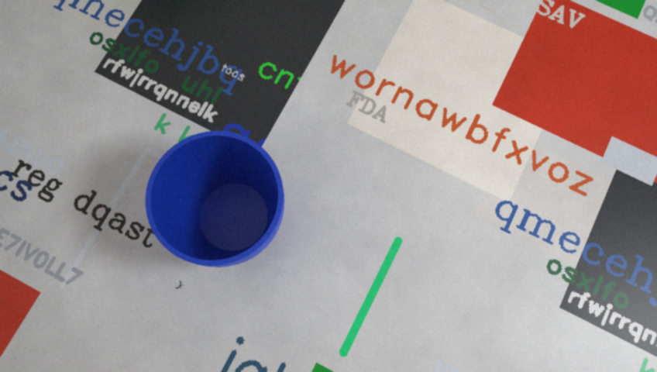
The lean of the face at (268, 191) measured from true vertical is 18°.
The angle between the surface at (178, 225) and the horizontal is 77°.
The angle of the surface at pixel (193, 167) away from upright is 10°.
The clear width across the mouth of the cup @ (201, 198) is 6.5 cm.
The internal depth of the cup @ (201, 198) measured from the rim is 5.9 cm.
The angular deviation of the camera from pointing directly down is 13°.
